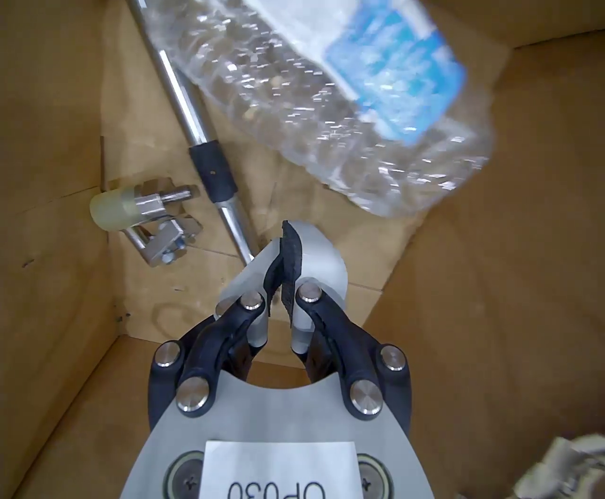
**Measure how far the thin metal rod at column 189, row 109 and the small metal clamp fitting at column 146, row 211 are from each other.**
Somewhere around 6 centimeters.

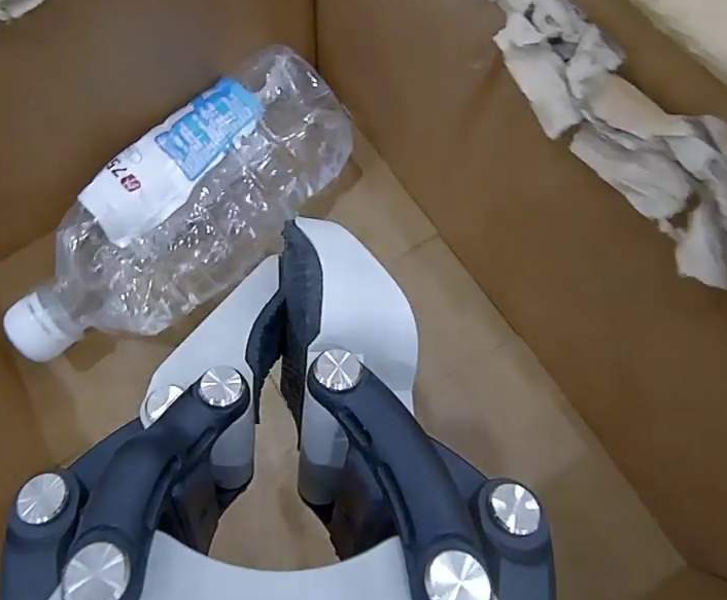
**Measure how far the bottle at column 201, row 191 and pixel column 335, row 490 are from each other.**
Somewhere around 15 centimeters.

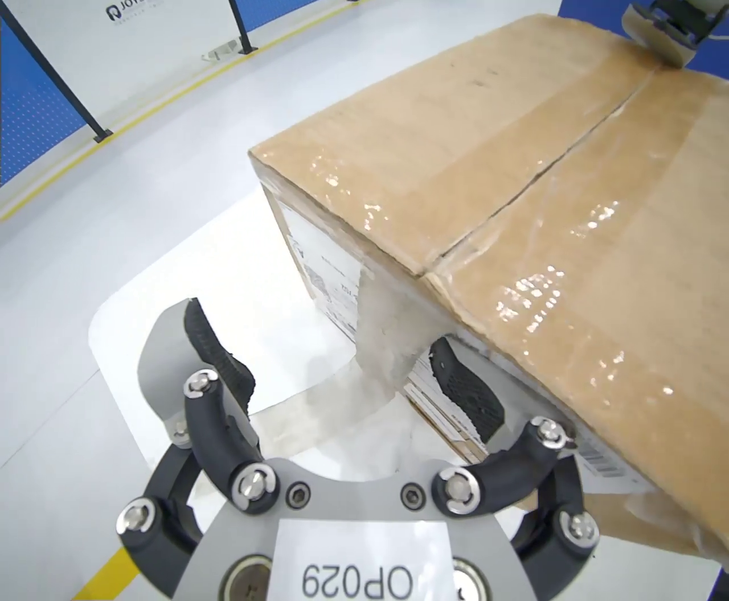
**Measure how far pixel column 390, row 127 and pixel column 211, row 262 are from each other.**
Somewhere around 27 centimeters.

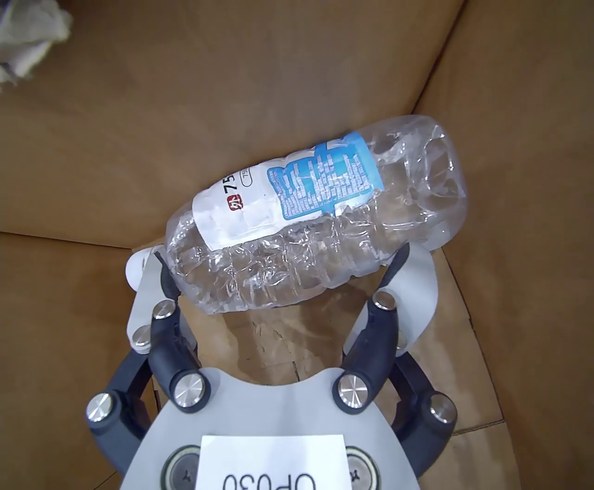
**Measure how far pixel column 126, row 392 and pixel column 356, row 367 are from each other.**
Somewhere around 7 centimeters.

